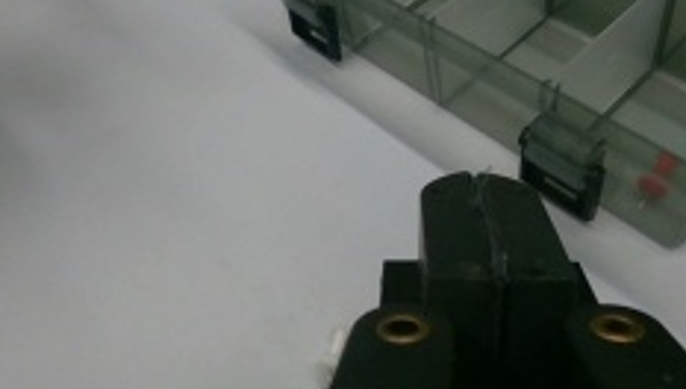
nearer the camera? the spot at [637, 363] or the spot at [640, 33]
=> The spot at [637, 363].
So which is further, the spot at [460, 310] or the spot at [239, 284]?
=> The spot at [239, 284].
Compute the depth of the spot at [83, 240] in camera coordinates. (Unit: millimeters) Roughly is fine. Say it as you would aloud.
=> Two hundred twenty-nine millimetres.
Distance between the spot at [640, 33] and the spot at [154, 378] please
(Unit: millimeters) Roughly is fine. Say it as you would aloud.
=> One hundred eighty-two millimetres.
What's the z-distance of the spot at [640, 92] from the camera? (Unit: millimeters) Roughly is fine. Say it as you would aloud.
=> Two hundred fifteen millimetres.
From the camera, how far is the spot at [154, 378]? (Unit: millimeters) Roughly is fine. Say it as you would aloud.
=> One hundred ninety-three millimetres.
